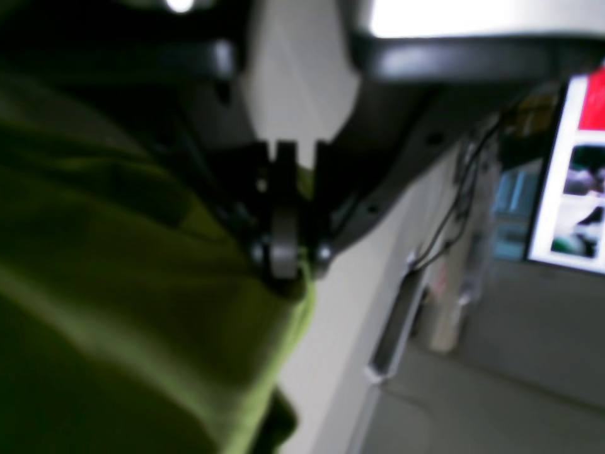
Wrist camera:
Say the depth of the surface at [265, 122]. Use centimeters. 24.7 centimeters, roughly.
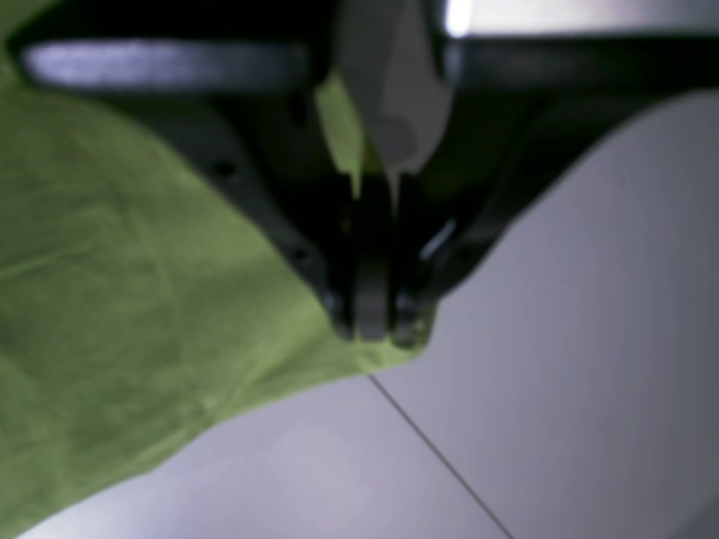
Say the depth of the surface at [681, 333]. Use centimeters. 21.4 centimeters, roughly.
